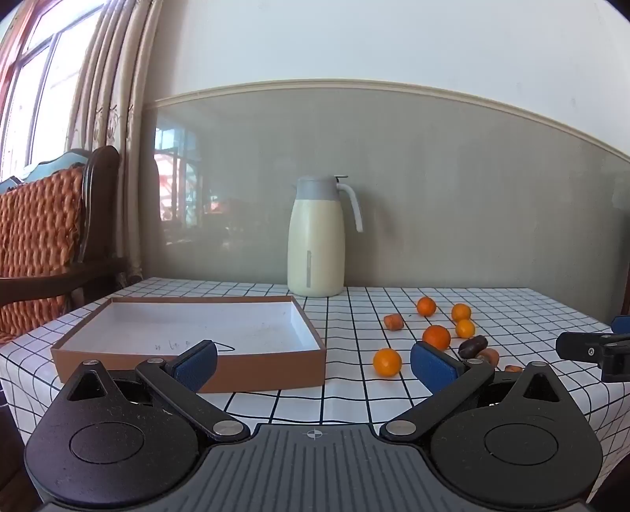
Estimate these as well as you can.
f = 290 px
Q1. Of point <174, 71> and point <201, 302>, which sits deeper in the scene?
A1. Point <174, 71>

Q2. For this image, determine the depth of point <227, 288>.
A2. Around 0.722 m

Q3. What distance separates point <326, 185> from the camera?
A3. Around 0.635 m

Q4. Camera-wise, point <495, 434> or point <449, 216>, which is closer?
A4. Point <495, 434>

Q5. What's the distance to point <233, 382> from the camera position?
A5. Around 0.292 m

